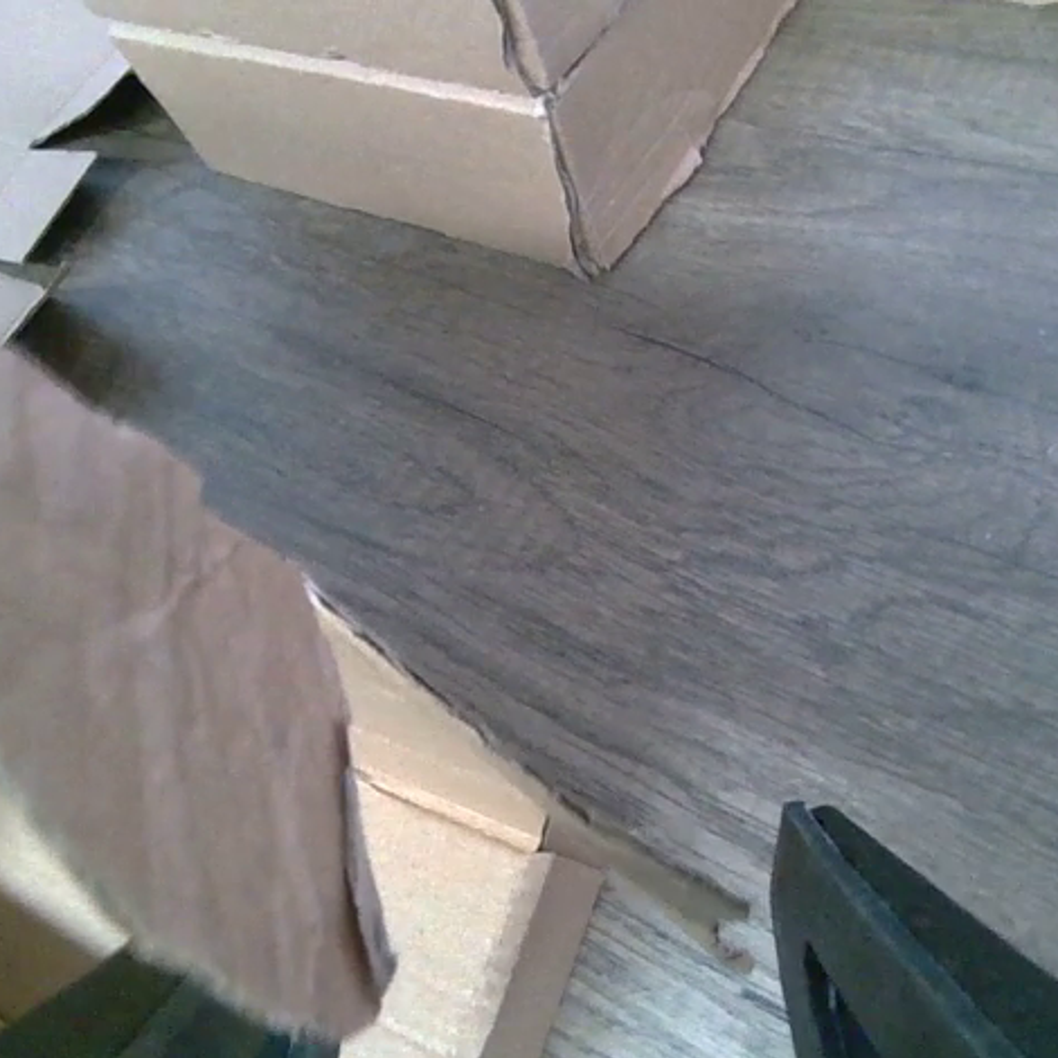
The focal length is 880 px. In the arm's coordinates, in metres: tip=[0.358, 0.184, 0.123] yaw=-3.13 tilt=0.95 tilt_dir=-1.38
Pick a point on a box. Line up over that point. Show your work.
Box: at (534, 129)
Spot straight below the gripper: (684, 932)
Gap right in the image ≈ -0.021 m
Gap up in the image ≈ 0.186 m
Image right, in the arm's axes = (cos(yaw), sin(yaw)) = (cos(-3.13), sin(-3.13)) = (-1.000, -0.012)
Image up, in the arm's axes = (-sin(yaw), cos(yaw)) = (0.012, -1.000)
Move = gap right * image right + gap up * image up = -0.021 * (-1.000, -0.012) + 0.186 * (0.012, -1.000) = (0.023, -0.186) m
Target = tip + move = (0.358, 0.184) + (0.023, -0.186) = (0.381, -0.002) m
Distance to move = sqrt(0.023^2 + (-0.186)^2) = 0.187 m
Lined up before the move (within 0.02 m)? 0.187 >= 0.02, so no
